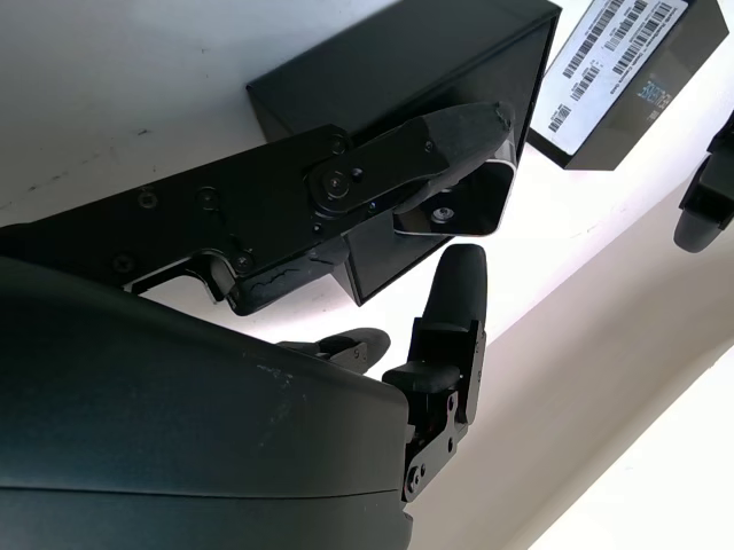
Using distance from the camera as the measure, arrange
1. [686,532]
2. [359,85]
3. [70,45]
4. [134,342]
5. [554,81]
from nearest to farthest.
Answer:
[134,342]
[70,45]
[359,85]
[554,81]
[686,532]

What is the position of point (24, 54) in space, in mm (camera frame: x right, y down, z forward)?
(-71, -44, 90)

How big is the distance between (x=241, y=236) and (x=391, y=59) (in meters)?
0.07

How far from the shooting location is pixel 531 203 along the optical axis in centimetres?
34.6

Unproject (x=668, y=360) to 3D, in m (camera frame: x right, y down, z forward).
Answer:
(0.461, 0.134, 0.708)

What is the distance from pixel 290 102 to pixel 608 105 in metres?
0.17

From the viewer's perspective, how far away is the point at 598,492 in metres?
0.66

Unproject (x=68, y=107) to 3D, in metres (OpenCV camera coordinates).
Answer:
(-0.070, -0.038, 0.101)

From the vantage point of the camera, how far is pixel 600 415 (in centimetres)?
69.6

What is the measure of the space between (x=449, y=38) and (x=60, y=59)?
9.4 cm

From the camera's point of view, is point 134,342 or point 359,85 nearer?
point 134,342

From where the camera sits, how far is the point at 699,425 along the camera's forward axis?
26.09 inches

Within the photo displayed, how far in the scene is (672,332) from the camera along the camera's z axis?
0.72 meters

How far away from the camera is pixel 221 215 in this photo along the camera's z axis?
79 mm

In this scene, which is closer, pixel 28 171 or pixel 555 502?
pixel 28 171

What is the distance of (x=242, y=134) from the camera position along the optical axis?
0.14 m

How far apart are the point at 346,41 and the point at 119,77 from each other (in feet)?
0.20

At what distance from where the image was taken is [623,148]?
272 mm

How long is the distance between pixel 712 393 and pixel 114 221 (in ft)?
2.74

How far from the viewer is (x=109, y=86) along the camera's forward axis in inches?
4.05

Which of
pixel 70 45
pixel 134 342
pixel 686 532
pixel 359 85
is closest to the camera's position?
pixel 134 342

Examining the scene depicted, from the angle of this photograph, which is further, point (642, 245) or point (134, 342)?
point (642, 245)
